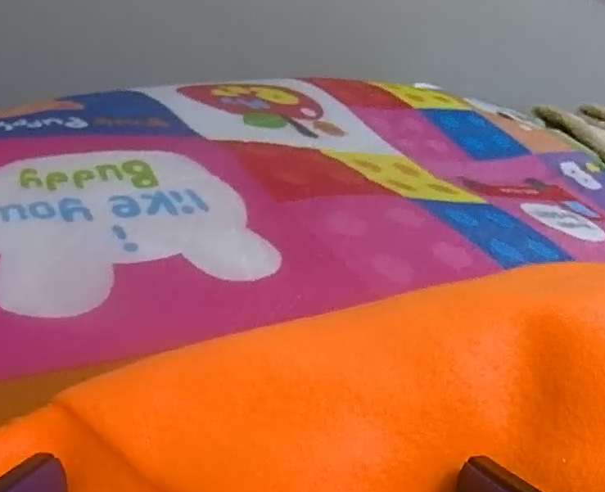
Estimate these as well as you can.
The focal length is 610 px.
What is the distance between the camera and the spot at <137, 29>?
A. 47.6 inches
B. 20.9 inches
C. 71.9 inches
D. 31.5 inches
D.
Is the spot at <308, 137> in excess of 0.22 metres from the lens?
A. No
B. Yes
B.
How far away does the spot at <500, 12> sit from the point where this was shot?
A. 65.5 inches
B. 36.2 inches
B.
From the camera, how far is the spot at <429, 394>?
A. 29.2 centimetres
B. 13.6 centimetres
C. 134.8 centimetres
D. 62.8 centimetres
B.
